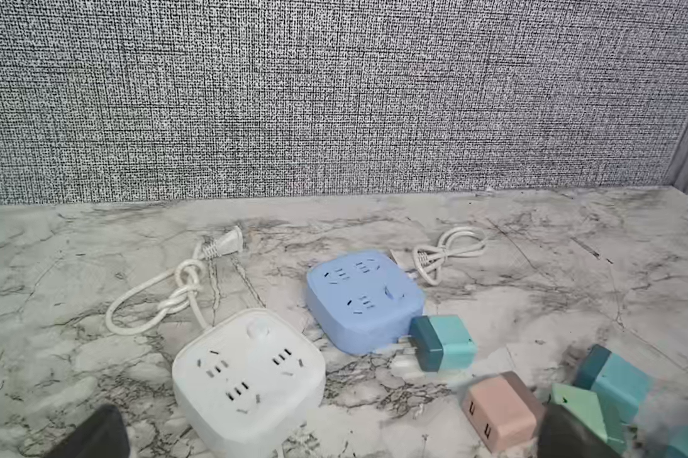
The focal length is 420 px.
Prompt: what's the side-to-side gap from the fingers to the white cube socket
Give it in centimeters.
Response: left 5.6

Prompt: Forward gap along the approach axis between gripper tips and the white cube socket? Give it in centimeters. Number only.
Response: 16.2

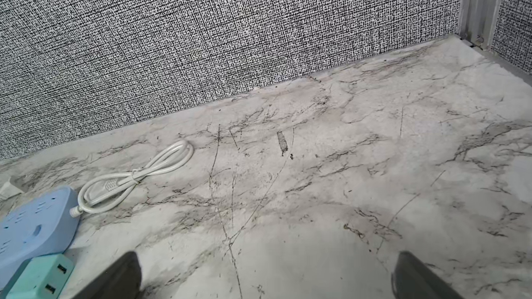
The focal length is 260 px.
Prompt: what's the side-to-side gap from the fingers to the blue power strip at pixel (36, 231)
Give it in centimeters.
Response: left 26.4

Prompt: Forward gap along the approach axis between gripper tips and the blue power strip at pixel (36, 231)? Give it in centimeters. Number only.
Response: 15.0

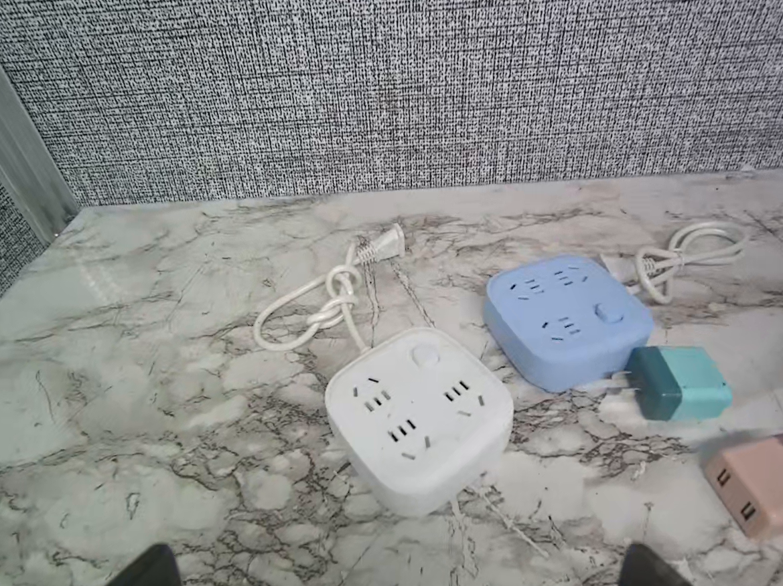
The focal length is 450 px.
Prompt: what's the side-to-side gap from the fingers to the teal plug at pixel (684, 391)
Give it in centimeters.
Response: right 17.8

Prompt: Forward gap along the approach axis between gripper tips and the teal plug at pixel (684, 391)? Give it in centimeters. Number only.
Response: 16.0

